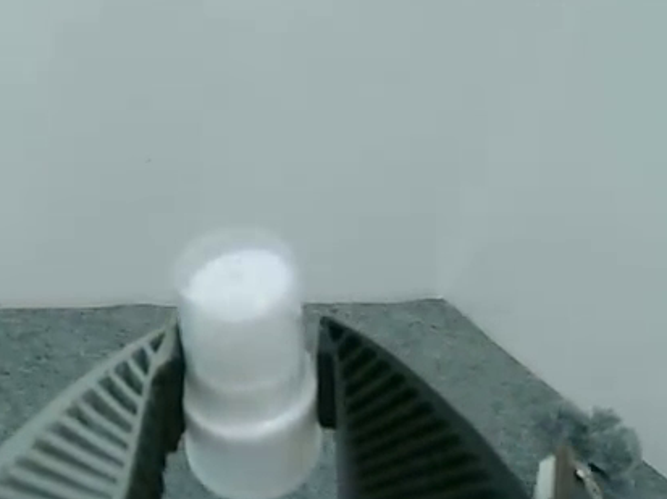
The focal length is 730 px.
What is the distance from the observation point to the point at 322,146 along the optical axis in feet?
2.415

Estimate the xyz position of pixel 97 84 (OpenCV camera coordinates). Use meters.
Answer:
(-0.191, -0.133, 0.574)

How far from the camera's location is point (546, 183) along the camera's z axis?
828mm

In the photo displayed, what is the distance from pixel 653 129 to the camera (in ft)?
2.417

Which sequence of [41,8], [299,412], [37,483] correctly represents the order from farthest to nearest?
[41,8] → [299,412] → [37,483]

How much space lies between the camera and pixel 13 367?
21.07 inches

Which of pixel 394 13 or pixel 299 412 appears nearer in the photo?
pixel 299 412

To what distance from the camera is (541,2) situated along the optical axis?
800 millimetres

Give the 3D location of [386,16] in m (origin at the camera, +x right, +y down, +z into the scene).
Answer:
(0.051, -0.223, 0.697)

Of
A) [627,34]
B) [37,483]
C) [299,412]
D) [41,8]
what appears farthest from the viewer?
[627,34]

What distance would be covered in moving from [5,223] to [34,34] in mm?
161

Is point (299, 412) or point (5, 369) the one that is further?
point (5, 369)

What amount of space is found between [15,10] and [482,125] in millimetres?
528

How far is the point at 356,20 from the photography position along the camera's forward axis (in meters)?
0.678

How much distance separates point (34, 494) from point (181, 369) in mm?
39

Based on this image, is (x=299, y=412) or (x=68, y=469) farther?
(x=299, y=412)

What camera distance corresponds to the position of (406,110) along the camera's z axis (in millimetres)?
773

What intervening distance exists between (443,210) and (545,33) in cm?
23.1

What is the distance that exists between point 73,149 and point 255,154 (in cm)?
17.6

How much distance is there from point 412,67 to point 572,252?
26.6cm

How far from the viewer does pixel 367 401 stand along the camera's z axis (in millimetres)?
103

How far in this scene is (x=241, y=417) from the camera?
0.394 ft

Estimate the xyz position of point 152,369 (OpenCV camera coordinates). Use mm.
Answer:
(-27, 18, 107)
